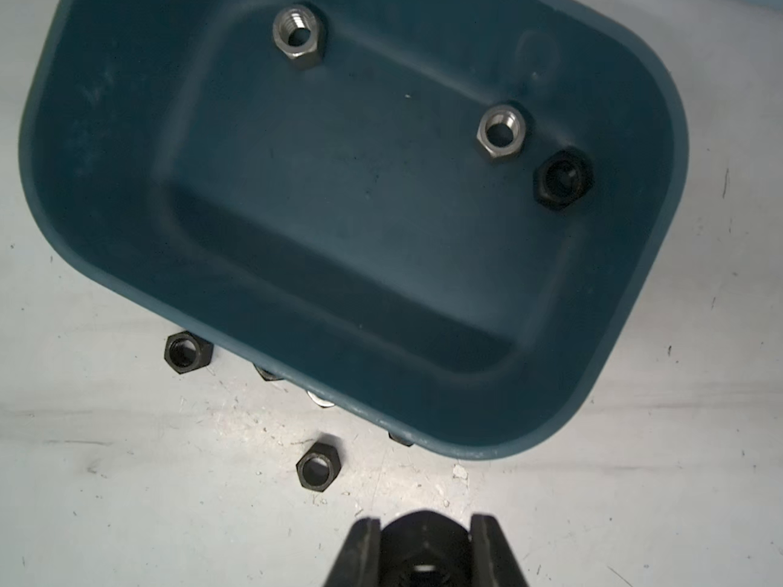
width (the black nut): 3 cm
